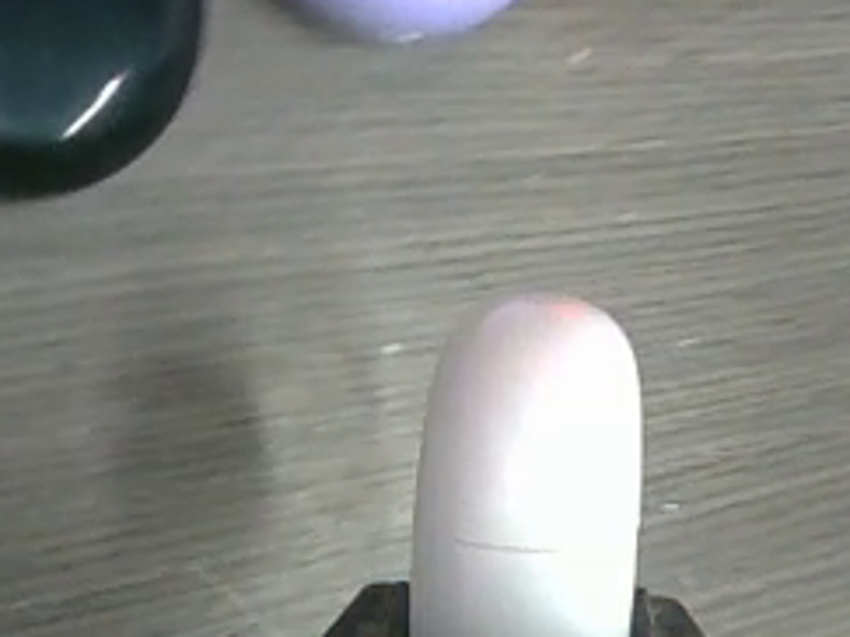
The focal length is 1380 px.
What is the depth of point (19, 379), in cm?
16.9
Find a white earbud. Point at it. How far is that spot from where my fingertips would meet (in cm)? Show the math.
Where the fingertips would meet: at (506, 623), depth ≈ 14.9 cm
White earbud: at (529, 467), depth ≈ 11.8 cm
Ahead = object depth - fingertip depth = 11.8 - 14.9 = -3.1 cm
Right of the fingertips ≈ 0.3 cm
Down from the fingertips ≈ -1.7 cm
Distance = sqrt(ahead^2 + right^2 + down^2) = sqrt((-3.1)^2 + 0.3^2 + (-1.7)^2) = 3.5 cm
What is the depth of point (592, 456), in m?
0.120
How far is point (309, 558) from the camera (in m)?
0.191
